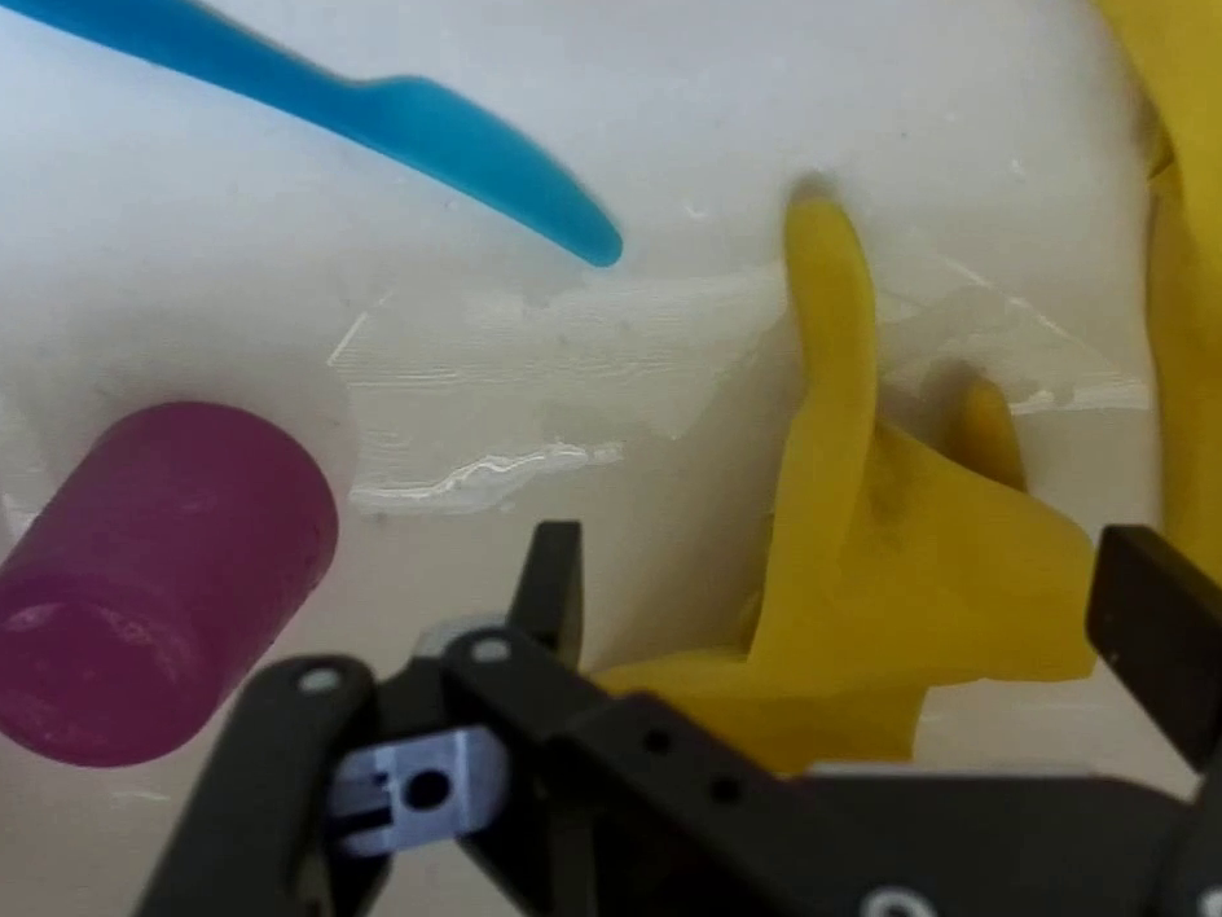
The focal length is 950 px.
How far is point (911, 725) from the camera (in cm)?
34.3
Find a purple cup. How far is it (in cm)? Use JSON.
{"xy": [154, 569], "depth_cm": 22.0}
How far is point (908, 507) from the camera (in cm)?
25.6
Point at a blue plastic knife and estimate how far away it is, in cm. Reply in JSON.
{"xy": [361, 108], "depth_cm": 24.8}
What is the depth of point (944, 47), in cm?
25.9
